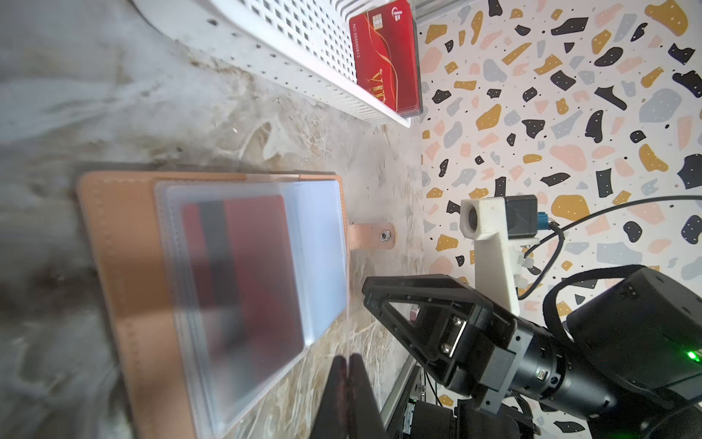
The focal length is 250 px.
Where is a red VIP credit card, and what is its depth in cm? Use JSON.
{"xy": [384, 32], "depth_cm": 23.1}
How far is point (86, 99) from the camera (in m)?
0.074
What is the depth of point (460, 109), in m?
0.607
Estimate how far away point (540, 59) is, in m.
0.535
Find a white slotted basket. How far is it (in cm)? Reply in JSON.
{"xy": [286, 40], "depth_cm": 9.4}
